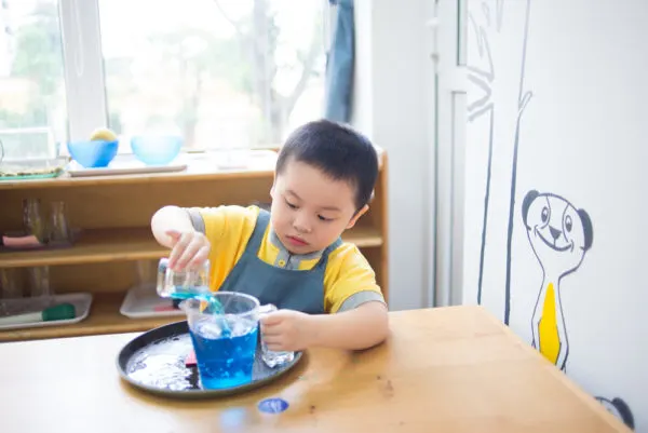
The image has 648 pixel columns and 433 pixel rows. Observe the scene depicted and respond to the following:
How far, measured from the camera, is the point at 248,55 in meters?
2.80

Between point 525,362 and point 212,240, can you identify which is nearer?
point 525,362

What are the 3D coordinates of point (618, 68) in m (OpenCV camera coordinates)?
(0.46, -0.23, 1.06)

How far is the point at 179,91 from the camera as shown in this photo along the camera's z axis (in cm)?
280

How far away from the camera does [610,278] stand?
3.61 feet

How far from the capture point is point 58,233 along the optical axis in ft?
7.89

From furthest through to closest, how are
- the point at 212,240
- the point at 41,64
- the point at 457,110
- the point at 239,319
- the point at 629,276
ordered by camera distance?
the point at 41,64 → the point at 457,110 → the point at 212,240 → the point at 629,276 → the point at 239,319

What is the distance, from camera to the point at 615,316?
1.10m

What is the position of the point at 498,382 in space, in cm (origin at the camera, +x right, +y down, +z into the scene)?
(23, 22, 91)

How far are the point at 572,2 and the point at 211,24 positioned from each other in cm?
185

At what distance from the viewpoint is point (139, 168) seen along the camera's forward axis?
7.55ft

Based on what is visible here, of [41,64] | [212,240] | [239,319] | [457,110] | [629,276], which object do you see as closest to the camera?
[239,319]

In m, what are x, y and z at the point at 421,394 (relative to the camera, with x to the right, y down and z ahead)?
(0.13, 0.23, 0.87)

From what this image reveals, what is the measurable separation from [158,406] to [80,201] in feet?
6.16

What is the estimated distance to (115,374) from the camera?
948mm

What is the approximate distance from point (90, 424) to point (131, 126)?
2151 millimetres

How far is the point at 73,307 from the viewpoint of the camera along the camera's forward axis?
7.85 feet

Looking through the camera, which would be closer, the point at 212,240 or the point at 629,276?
the point at 629,276

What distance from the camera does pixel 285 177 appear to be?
113 centimetres

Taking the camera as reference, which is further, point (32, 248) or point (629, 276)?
point (32, 248)

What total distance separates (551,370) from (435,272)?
64.2 inches

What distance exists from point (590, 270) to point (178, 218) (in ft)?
2.37

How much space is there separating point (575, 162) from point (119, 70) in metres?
2.08
